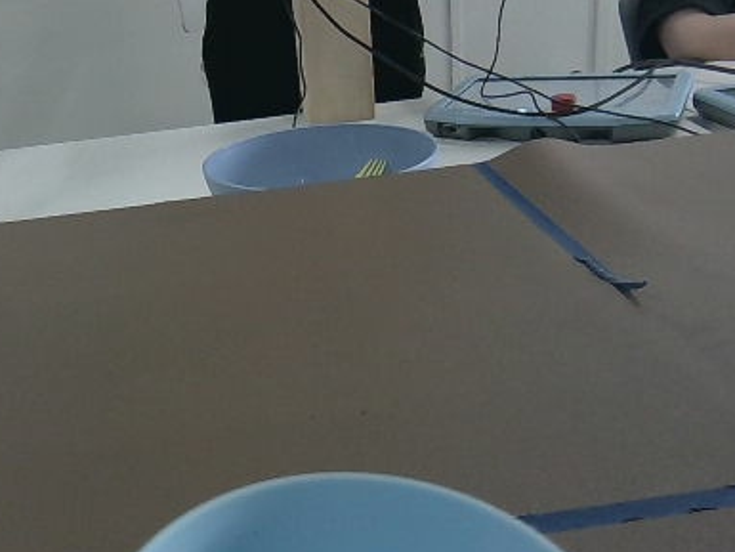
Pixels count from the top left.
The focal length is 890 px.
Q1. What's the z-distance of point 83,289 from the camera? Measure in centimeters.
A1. 49.9 cm

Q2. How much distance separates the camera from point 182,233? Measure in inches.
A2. 22.5 in

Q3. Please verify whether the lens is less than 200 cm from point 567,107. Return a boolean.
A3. true

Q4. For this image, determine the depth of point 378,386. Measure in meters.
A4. 0.381 m

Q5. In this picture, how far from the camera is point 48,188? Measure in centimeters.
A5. 105.6 cm

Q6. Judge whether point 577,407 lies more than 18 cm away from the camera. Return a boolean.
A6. true

